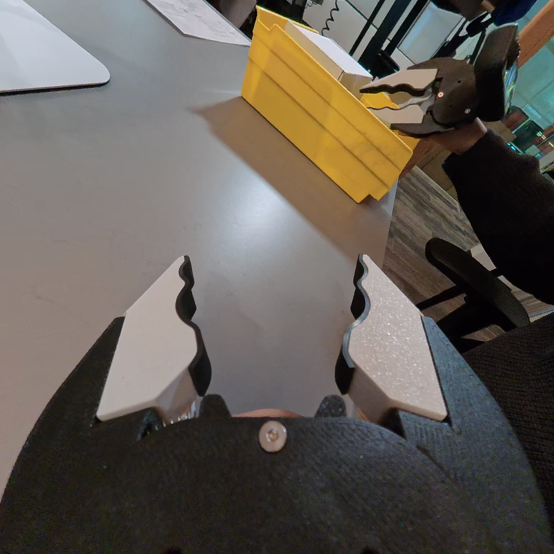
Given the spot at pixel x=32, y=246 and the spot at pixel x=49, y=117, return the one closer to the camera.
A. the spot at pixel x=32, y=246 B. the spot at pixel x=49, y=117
A
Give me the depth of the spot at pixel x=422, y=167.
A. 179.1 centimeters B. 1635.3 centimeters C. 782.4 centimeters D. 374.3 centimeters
D
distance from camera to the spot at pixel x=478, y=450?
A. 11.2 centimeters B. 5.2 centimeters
B
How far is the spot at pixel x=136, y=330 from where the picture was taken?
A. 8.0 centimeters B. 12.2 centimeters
A
